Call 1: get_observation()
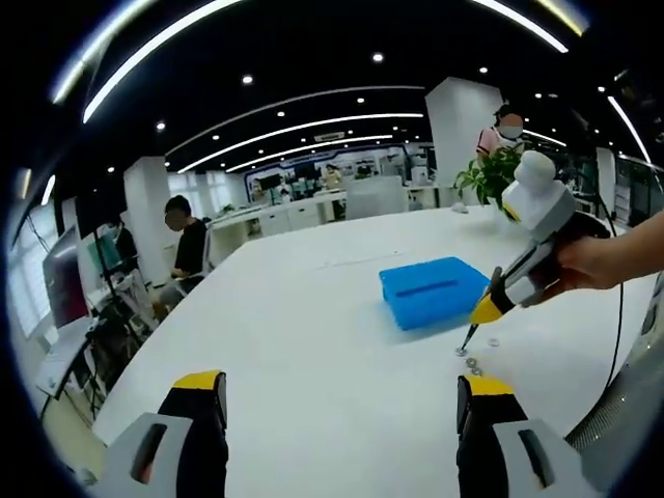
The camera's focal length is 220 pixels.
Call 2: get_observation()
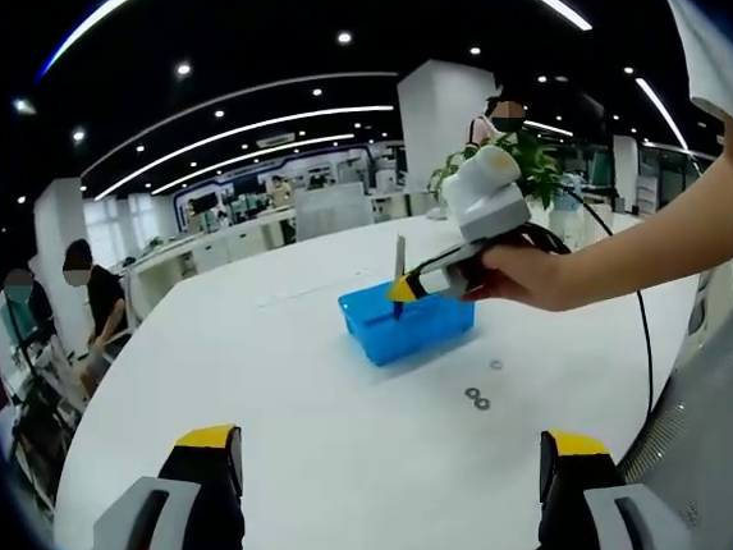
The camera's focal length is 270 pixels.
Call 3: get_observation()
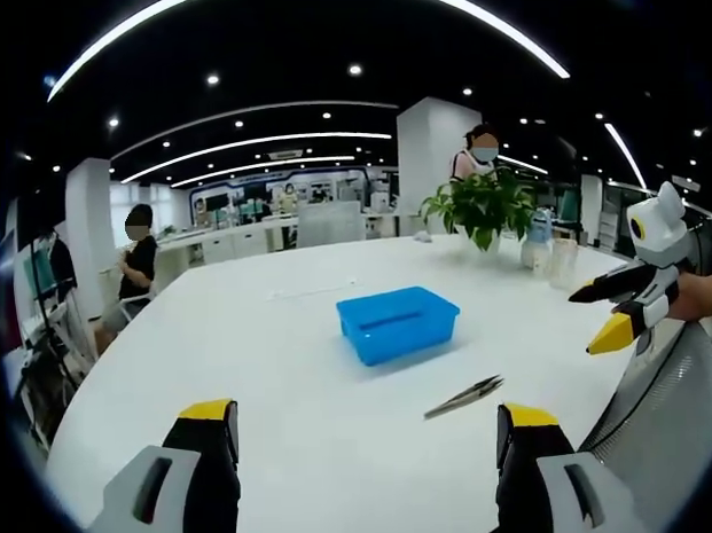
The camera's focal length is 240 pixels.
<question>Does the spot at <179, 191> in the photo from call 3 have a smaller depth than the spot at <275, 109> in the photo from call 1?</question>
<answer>No.</answer>
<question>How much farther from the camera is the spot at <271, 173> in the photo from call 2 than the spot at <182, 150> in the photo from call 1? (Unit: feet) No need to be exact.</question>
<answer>6</answer>
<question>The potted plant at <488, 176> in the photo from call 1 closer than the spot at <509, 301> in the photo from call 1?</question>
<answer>No.</answer>
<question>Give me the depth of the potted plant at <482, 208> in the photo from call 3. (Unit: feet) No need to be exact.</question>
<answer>2</answer>
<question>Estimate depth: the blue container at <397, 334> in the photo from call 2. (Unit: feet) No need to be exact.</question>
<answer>1</answer>
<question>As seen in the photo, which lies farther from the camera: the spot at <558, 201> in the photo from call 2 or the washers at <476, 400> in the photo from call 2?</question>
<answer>spot at <558, 201> in the photo from call 2</answer>
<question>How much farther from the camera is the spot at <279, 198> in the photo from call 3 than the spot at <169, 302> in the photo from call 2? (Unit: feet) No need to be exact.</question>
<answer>13</answer>
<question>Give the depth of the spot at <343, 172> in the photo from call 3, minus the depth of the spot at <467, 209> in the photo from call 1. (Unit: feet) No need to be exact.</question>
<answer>14</answer>
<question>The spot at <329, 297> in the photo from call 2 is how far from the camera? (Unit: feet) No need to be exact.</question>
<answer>2</answer>
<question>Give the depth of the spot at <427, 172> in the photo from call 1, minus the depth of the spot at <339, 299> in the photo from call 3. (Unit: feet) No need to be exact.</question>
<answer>9</answer>
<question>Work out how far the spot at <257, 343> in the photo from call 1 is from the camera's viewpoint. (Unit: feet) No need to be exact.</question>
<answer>1</answer>
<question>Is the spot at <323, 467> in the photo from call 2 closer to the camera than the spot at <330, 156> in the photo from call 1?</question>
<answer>Yes.</answer>
